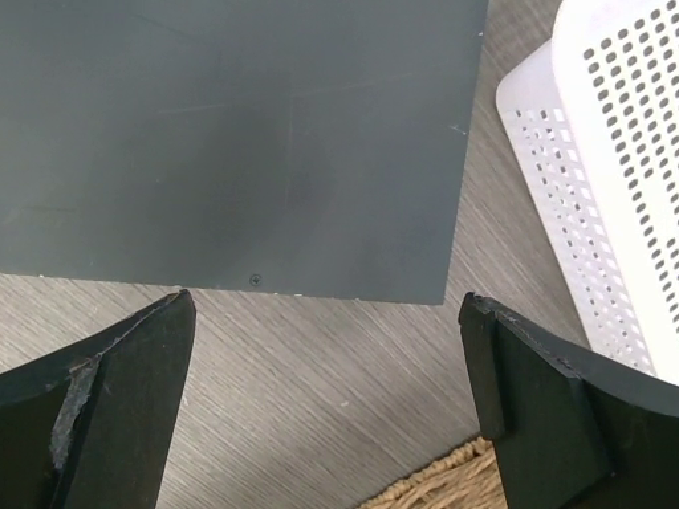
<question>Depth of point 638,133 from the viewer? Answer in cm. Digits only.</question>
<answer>35</answer>
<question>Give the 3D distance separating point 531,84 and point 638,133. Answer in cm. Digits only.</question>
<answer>14</answer>
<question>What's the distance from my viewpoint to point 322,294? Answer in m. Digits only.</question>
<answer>0.25</answer>
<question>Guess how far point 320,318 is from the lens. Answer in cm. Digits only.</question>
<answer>30</answer>
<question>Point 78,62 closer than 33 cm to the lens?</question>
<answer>yes</answer>
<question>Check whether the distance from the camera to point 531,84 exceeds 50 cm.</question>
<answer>no</answer>
